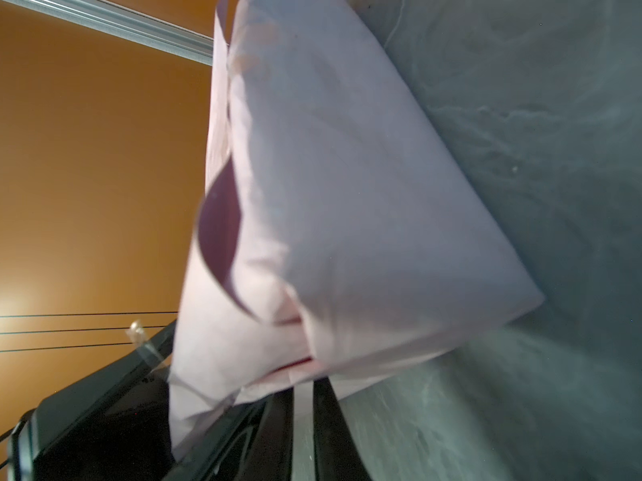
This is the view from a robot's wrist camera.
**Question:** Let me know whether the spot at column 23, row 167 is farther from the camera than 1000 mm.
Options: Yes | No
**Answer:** No

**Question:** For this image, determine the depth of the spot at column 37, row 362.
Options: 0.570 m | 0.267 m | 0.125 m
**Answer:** 0.570 m

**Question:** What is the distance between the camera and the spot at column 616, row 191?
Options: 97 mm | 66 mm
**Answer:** 66 mm

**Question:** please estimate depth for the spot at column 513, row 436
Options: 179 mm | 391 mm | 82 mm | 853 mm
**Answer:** 82 mm

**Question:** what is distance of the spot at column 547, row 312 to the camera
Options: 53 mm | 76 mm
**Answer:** 76 mm

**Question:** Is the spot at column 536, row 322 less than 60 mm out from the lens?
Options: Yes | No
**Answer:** No

